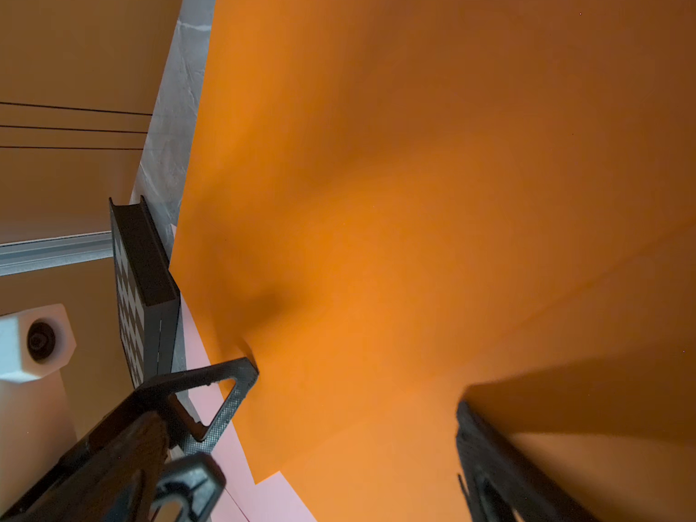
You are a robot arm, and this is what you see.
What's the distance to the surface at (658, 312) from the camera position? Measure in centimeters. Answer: 7.2
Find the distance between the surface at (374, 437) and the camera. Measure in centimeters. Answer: 13.8
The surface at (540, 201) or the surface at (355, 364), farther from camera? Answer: surface at (355, 364)
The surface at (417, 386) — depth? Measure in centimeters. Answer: 11.8
